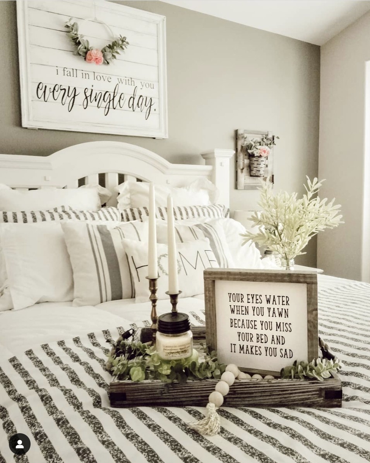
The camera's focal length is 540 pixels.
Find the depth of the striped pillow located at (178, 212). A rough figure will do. about 2.8 meters
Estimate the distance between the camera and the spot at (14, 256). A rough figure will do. about 2.2 meters
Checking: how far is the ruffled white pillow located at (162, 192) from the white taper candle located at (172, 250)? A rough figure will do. about 1.7 meters
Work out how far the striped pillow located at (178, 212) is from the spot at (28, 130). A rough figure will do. about 1.0 meters
